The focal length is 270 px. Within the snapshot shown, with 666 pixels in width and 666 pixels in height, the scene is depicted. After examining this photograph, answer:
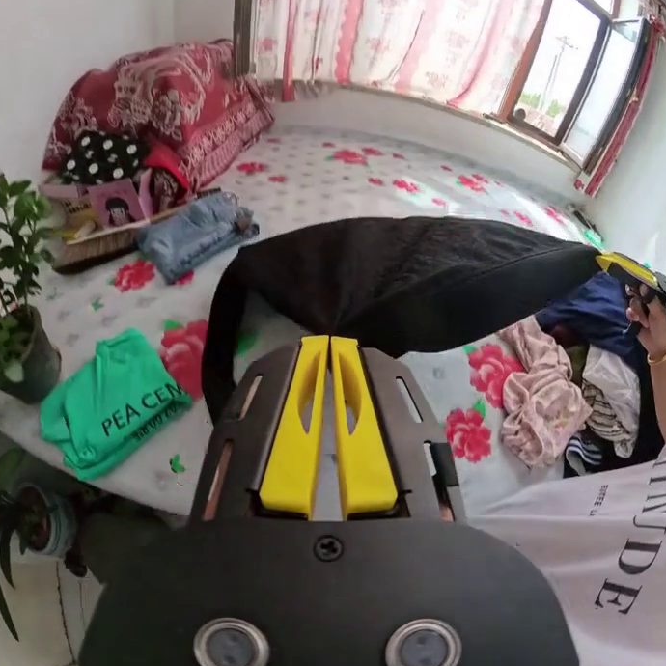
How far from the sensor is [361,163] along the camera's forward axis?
1.396m

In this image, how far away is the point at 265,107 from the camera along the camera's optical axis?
4.729 feet

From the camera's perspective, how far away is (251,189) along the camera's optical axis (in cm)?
110.4

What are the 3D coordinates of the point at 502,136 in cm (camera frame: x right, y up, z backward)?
(128.6, 150.3, -149.4)

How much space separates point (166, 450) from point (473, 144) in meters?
2.488

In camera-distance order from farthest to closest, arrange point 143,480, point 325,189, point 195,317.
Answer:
point 325,189, point 195,317, point 143,480

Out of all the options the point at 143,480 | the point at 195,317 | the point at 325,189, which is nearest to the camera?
the point at 143,480

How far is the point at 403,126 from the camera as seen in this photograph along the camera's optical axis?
1.604m

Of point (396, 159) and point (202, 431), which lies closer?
point (202, 431)

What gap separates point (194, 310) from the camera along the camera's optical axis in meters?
0.689

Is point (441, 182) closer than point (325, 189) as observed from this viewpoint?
No

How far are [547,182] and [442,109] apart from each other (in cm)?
117.5

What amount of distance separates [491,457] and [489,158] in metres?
2.212

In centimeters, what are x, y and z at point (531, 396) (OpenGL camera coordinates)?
(53.2, -16.7, -59.7)

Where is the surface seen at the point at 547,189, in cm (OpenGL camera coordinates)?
(191.1, 128.8, -175.1)

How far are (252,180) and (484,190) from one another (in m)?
1.440

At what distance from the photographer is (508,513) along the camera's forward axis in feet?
1.550

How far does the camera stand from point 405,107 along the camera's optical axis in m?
1.473

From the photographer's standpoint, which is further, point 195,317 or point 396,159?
point 396,159

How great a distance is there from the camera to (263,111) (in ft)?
4.749

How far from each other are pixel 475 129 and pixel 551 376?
191.5cm

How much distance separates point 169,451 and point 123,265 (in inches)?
26.43

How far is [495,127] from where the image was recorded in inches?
57.08
